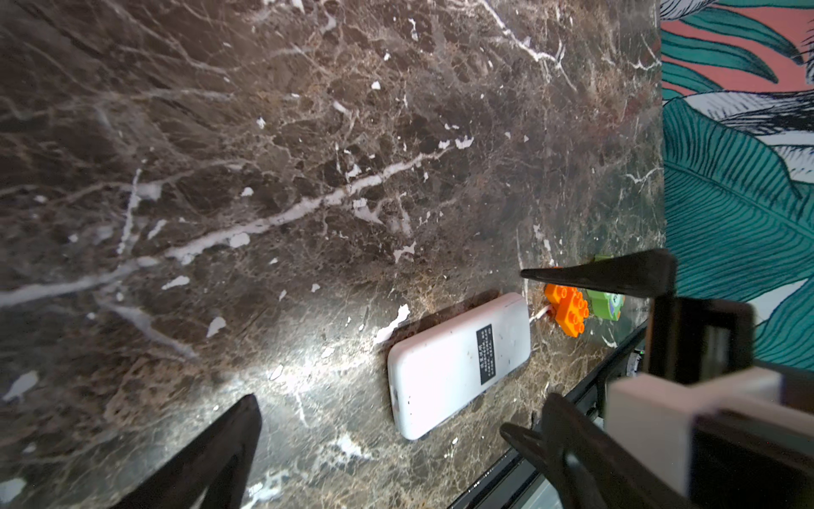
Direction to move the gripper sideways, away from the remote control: left.
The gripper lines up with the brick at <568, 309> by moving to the right.
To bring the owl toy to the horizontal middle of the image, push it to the left.
